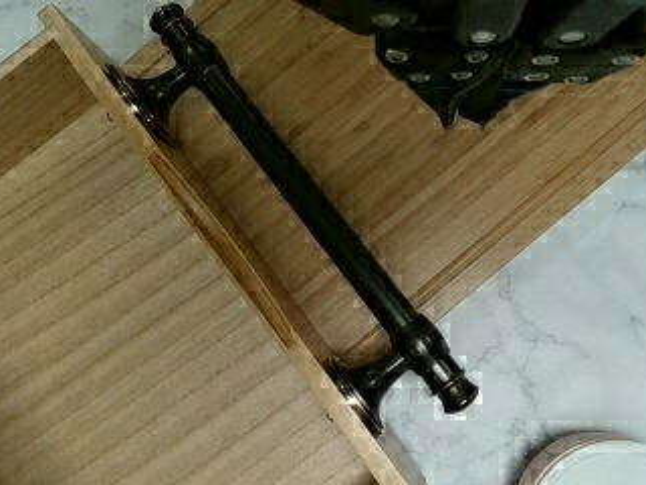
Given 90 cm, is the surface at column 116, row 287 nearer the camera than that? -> yep
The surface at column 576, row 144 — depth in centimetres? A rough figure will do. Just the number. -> 43
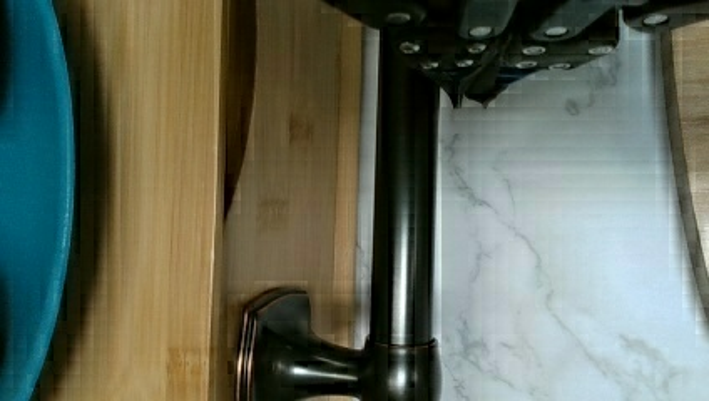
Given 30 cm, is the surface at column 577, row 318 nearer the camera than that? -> yep
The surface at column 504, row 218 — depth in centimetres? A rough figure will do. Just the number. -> 18
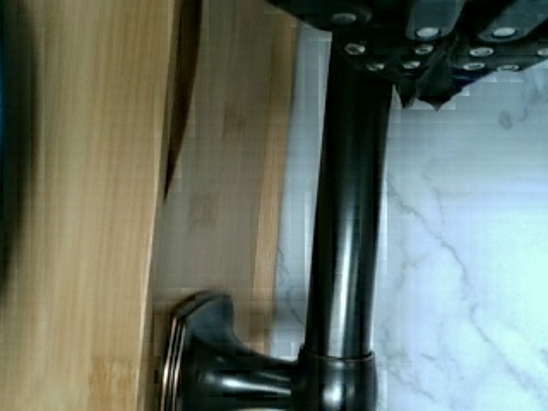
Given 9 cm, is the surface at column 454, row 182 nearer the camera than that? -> nope
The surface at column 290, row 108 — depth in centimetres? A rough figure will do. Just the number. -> 18
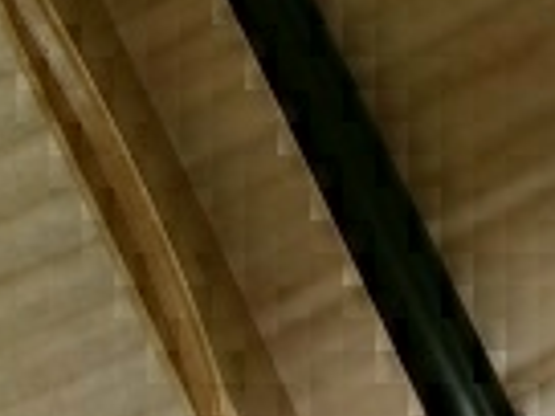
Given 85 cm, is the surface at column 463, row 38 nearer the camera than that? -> yep
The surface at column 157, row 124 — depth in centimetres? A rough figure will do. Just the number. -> 40
